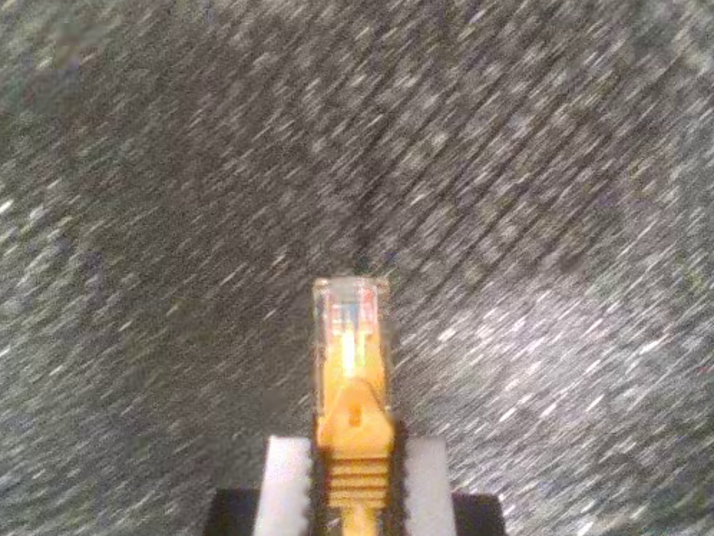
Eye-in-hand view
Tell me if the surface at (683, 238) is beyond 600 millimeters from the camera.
no
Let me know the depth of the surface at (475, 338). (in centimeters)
~27.7 centimeters
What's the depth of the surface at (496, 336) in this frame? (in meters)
~0.276 meters
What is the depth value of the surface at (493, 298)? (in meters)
~0.273 meters
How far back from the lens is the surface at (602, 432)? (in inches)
~11.0 inches
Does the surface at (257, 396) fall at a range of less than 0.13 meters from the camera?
no
